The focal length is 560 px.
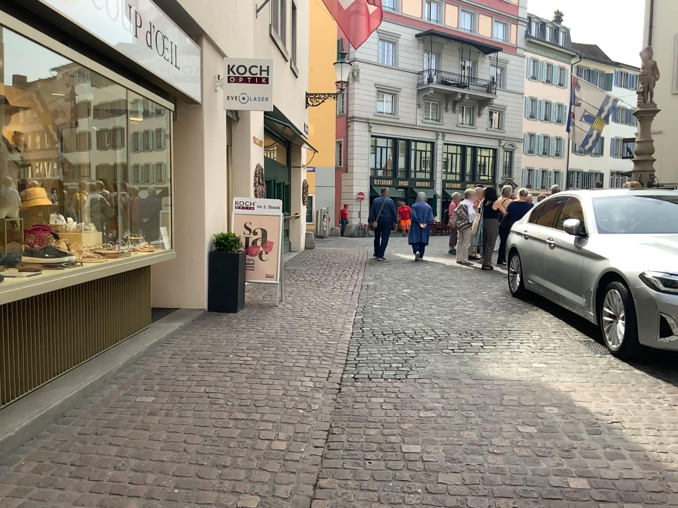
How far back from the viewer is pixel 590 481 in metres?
2.63

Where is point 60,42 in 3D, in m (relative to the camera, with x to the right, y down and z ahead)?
(-1.74, -1.35, 3.59)

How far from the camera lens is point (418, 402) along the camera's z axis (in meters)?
3.74

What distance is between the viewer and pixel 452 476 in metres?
2.74

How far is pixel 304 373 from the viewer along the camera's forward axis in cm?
439

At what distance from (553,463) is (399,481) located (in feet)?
2.58

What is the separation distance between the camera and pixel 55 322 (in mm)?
3674

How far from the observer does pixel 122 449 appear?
2.99m

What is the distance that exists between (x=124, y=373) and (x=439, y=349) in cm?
261

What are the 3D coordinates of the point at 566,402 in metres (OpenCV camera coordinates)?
(1.51, 0.96, 3.64)

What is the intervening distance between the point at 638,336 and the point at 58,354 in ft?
13.9

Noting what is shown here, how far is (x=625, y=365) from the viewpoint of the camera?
4.42 meters

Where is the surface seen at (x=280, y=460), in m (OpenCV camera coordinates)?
(-0.28, 1.08, 2.95)

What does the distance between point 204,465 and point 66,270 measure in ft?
5.26

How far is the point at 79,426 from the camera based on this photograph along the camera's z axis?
3277 millimetres

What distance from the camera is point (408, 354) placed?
484cm

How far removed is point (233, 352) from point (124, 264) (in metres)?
1.23
